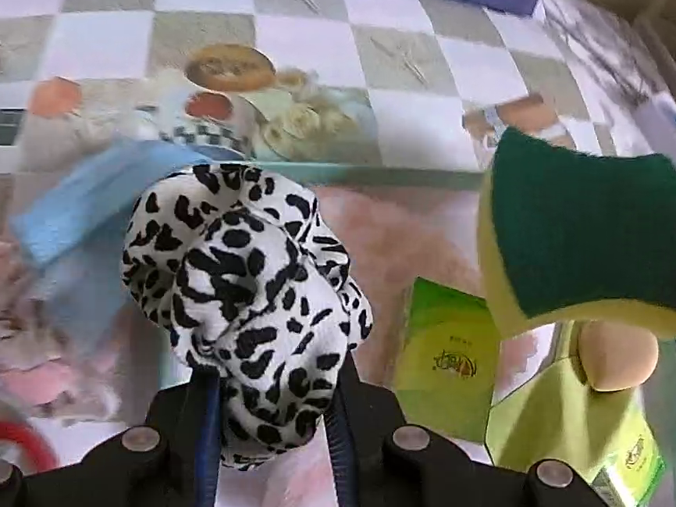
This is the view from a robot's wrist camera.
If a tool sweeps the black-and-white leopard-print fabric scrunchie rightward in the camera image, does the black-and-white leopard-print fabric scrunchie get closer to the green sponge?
Yes
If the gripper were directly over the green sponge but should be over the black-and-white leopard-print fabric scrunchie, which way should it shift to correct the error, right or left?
Left
